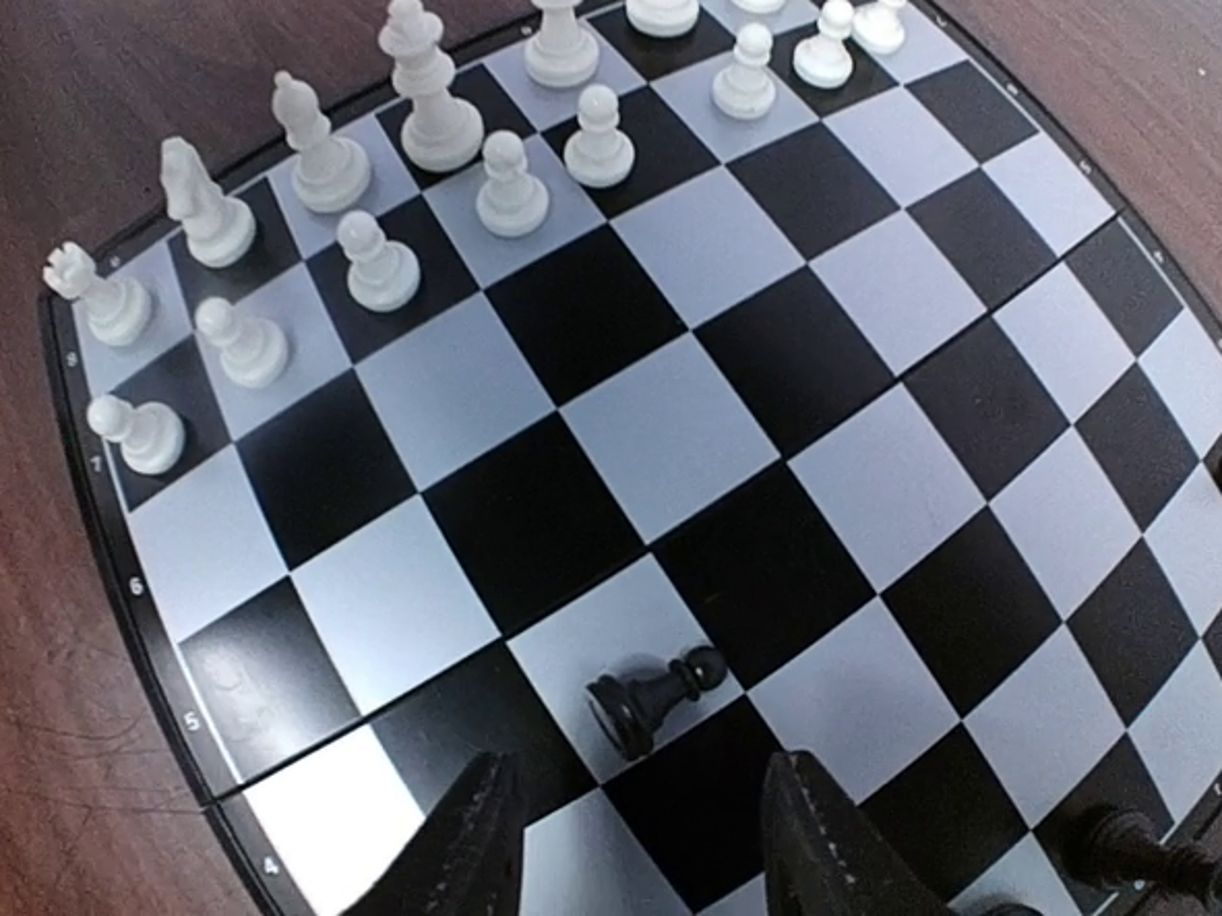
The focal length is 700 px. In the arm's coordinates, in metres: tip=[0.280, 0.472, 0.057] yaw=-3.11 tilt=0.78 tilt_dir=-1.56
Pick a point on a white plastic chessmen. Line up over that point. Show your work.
White plastic chessmen: at (437, 108)
Where the gripper would land: (641, 767)
Error right in the image: about -0.043 m
Error up in the image: about 0.131 m
Image right, in the arm's axes = (cos(yaw), sin(yaw)) = (cos(-3.11), sin(-3.11)) = (-1.000, -0.032)
Image up, in the arm's axes = (-sin(yaw), cos(yaw)) = (0.032, -1.000)
Move = error right * image right + error up * image up = -0.043 * (-1.000, -0.032) + 0.131 * (0.032, -1.000) = (0.047, -0.130) m
Goal = tip + move = (0.280, 0.472) + (0.047, -0.130) = (0.327, 0.342) m
Length of the move = sqrt(0.047^2 + (-0.130)^2) = 0.138 m
Lined up before the move (within 0.02 m)? 0.138 >= 0.02, so no
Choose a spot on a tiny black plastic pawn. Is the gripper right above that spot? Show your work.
Tiny black plastic pawn: at (654, 701)
Where the gripper would land: (641, 767)
Error right in the image: about 0.002 m
Error up in the image: about 0.013 m
Image right, in the arm's axes = (cos(yaw), sin(yaw)) = (cos(-3.11), sin(-3.11)) = (-1.000, -0.032)
Image up, in the arm's axes = (-sin(yaw), cos(yaw)) = (0.032, -1.000)
Move = error right * image right + error up * image up = 0.002 * (-1.000, -0.032) + 0.013 * (0.032, -1.000) = (-0.002, -0.013) m
Goal = tip + move = (0.280, 0.472) + (-0.002, -0.013) = (0.278, 0.459) m
Length of the move = sqrt((-0.002)^2 + (-0.013)^2) = 0.013 m
Lined up (within 0.02 m)? 0.013 < 0.02, so yes
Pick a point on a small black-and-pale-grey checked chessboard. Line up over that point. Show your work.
Small black-and-pale-grey checked chessboard: at (579, 420)
Where the gripper would land: (641, 767)
Error right in the image: about -0.011 m
Error up in the image: about 0.066 m
Image right, in the arm's axes = (cos(yaw), sin(yaw)) = (cos(-3.11), sin(-3.11)) = (-1.000, -0.032)
Image up, in the arm's axes = (-sin(yaw), cos(yaw)) = (0.032, -1.000)
Move = error right * image right + error up * image up = -0.011 * (-1.000, -0.032) + 0.066 * (0.032, -1.000) = (0.013, -0.066) m
Goal = tip + move = (0.280, 0.472) + (0.013, -0.066) = (0.293, 0.406) m
Length of the move = sqrt(0.013^2 + (-0.066)^2) = 0.067 m
Lined up before the move (within 0.02 m)? 0.067 >= 0.02, so no
